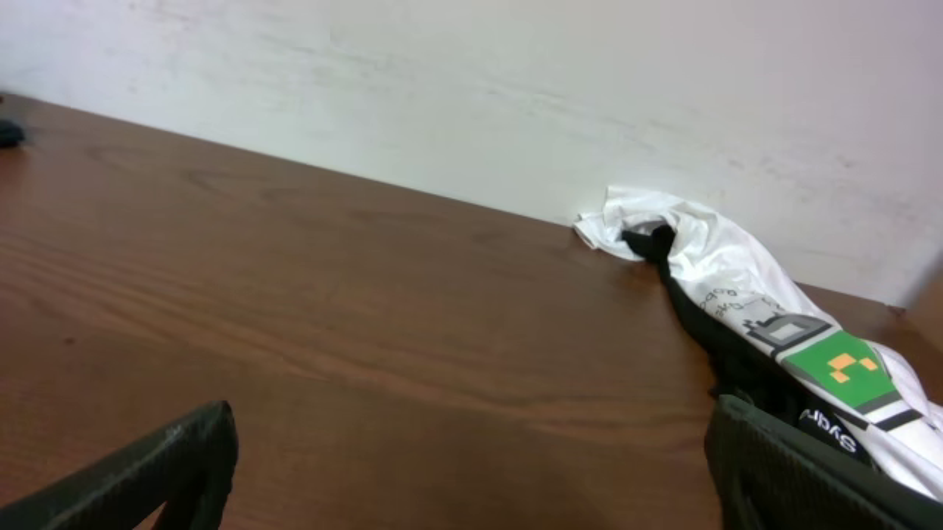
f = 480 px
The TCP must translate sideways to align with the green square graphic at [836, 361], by 25.2 centimetres right.
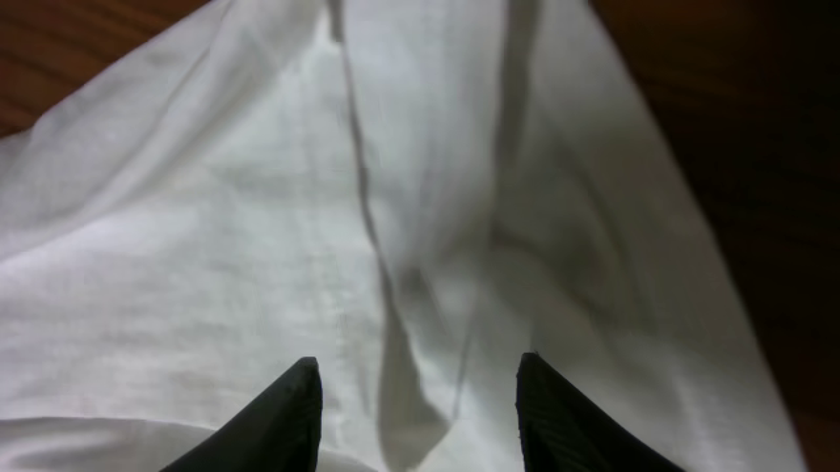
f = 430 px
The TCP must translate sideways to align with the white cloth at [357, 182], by 1.7 centimetres left.
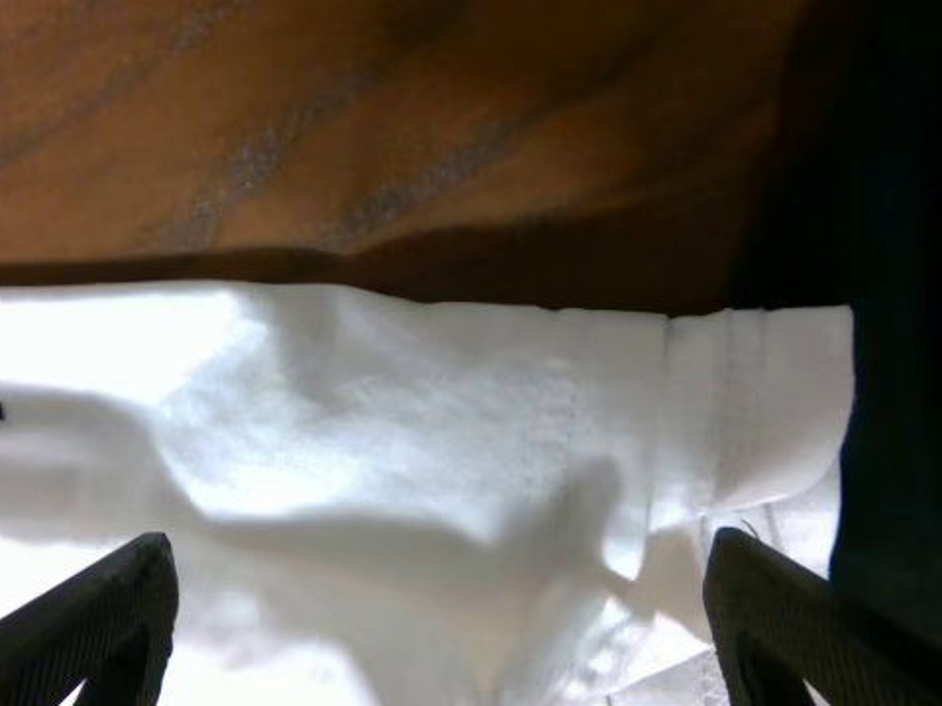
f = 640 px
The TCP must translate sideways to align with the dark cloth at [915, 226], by 8.8 centimetres right.
